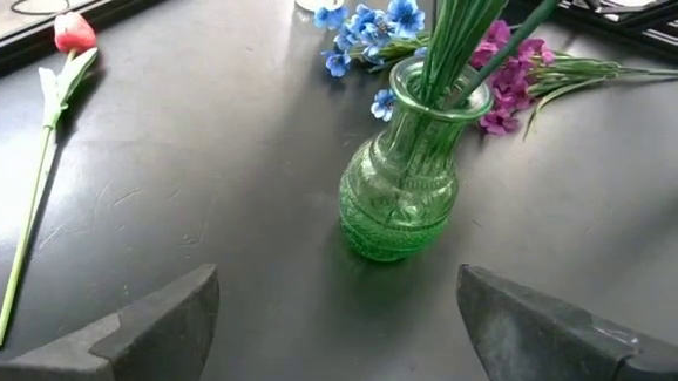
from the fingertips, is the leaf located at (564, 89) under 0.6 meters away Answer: yes
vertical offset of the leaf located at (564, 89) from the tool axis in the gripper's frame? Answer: up by 0.043 meters
